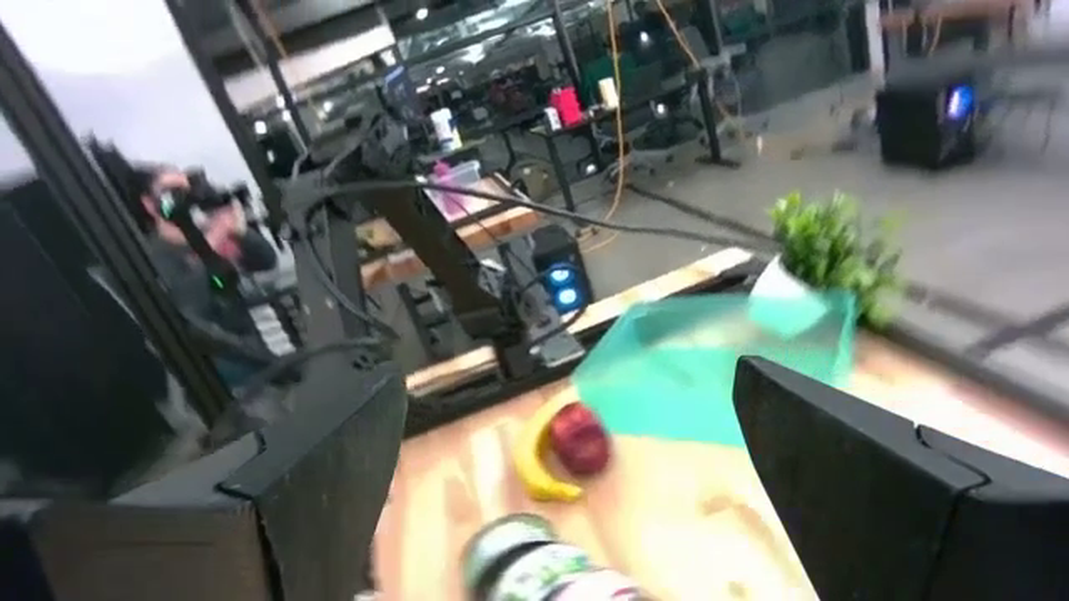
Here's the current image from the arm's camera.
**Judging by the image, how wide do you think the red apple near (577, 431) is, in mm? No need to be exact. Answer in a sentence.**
I'd put it at 52 mm.

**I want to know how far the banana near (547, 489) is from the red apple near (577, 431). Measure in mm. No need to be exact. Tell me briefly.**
61 mm or so.

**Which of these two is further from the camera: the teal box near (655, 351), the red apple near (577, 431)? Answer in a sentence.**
The more distant is the teal box.

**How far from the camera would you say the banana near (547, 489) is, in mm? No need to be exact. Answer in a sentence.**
It's roughly 509 mm from the lens.

